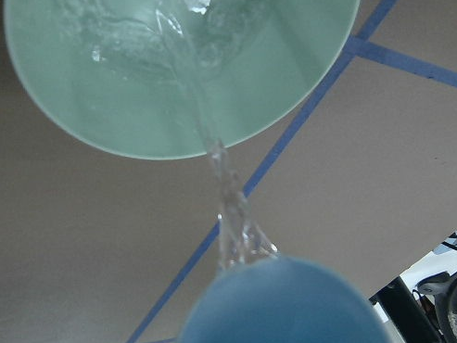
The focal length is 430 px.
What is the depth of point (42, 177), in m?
0.226
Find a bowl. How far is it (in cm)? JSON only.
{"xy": [78, 95], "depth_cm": 16.3}
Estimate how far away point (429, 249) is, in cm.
58.6
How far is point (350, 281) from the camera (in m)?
0.563
